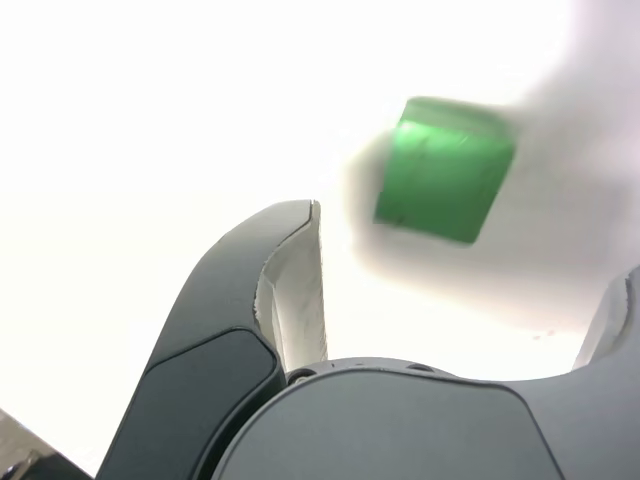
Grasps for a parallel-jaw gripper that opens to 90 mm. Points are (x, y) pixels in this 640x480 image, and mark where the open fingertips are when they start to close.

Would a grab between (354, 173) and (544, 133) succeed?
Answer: Yes

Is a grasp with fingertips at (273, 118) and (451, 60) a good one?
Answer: No

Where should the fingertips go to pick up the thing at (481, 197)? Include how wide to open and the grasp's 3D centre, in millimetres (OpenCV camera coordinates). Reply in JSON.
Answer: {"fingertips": [[364, 150], [522, 184]], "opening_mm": 63, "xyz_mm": [50, -30, 156]}

